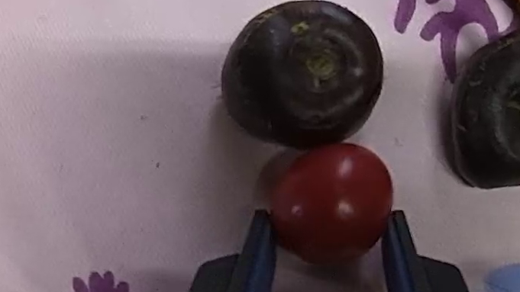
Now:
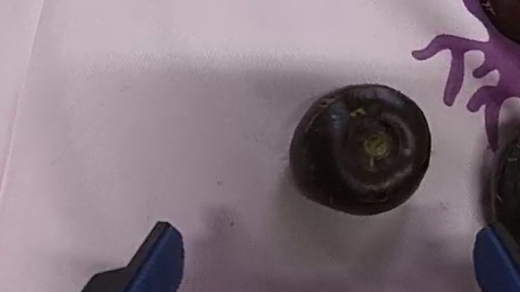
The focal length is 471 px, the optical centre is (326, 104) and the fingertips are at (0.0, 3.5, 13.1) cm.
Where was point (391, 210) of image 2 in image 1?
[339, 141]
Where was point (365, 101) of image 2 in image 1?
[308, 16]
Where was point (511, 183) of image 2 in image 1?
[474, 111]
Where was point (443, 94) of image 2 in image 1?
[394, 20]
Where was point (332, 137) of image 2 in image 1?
[270, 55]
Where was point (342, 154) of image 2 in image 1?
[281, 75]
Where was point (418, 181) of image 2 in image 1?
[369, 107]
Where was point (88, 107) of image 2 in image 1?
[2, 40]
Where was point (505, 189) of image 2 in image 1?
[469, 118]
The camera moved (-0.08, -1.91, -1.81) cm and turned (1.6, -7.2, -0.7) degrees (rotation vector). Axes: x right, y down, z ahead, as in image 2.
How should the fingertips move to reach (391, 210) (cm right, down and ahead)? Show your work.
Match in image 1: (339, 141)
Lens distortion: small
With the camera's turn undone = (339, 141) rotated by (-1.6, 7.2, 0.7) degrees = (398, 155)
Disparity in y = 155 - 210 = -55 px
Pixels from centre = 155 - 104 = 51 px
Depth = (focal length * move down - pixels from centre * move ahead) / disparity = (471 * (-1.91) - 51 * (-1.81)) / (-55) = (-899.61 - (-92.31)) / (-55) = -807.3 / (-55) = 14.7 cm
Right of the camera = (x - centre x) * depth / focal length = (391 - 326) * 14.7 / 471 = 2.0 cm
Down from the camera = (y - centre y) * depth / focal length = (210 - 104) * 14.7 / 471 = 3.3 cm
Offset = (right, down, depth) - fingertips = (2.0, 3.3, 14.7) - (0.0, 3.5, 13.1) = (2.0, -0.2, 1.6) cm
Between the fingers? no
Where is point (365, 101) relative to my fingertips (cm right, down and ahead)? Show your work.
Match in image 1: (308, 16)
Lens distortion: small
With the camera's turn undone = (308, 16) rotated by (-1.6, 7.2, 0.7) degrees = (368, 29)
Disparity in y = 29 - 101 = -72 px
Pixels from centre = 29 - 104 = -75 px
Depth = (focal length * move down - pixels from centre * move ahead) / disparity = (471 * (-1.91) - (-75) * (-1.81)) / (-72) = (-899.61 - 135.75) / (-72) = -1035.36 / (-72) = 14.4 cm
Right of the camera = (x - centre x) * depth / focal length = (365 - 326) * 14.4 / 471 = 1.2 cm
Down from the camera = (y - centre y) * depth / focal length = (101 - 104) * 14.4 / 471 = -0.1 cm
Offset = (right, down, depth) - fingertips = (1.2, -0.1, 14.4) - (0.0, 3.5, 13.1) = (1.2, -3.6, 1.3) cm
Between the fingers? no
